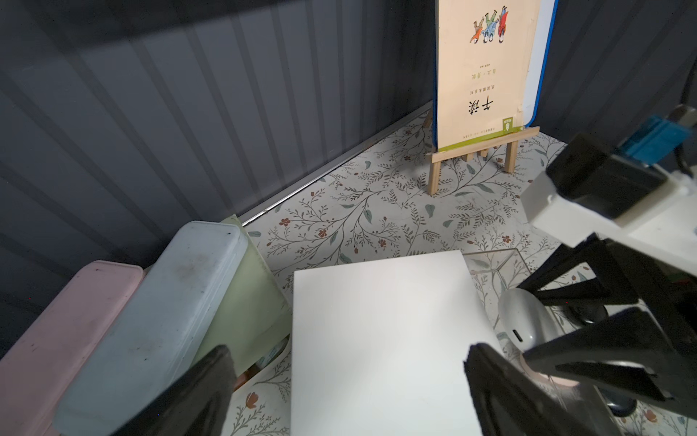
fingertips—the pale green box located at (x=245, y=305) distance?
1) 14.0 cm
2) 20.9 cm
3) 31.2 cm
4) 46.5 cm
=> 2
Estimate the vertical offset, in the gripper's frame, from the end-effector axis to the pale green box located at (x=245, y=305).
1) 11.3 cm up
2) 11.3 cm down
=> 2
